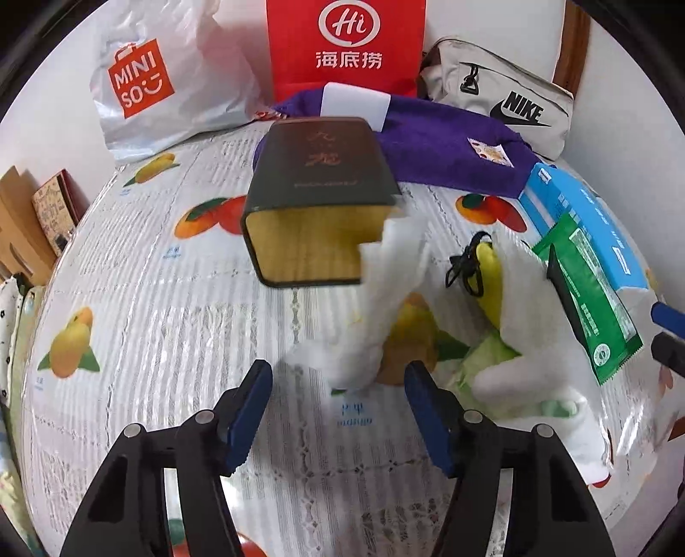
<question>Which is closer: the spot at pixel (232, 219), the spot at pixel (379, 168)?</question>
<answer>The spot at pixel (379, 168).</answer>
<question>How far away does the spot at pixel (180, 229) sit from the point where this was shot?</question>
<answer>Around 18.6 cm.</answer>
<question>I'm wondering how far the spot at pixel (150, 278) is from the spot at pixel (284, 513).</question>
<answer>Around 17.6 cm.</answer>
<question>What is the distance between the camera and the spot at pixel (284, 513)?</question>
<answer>Around 9.0 cm.</answer>
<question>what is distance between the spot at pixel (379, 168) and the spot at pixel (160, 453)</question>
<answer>Around 15.4 cm.</answer>
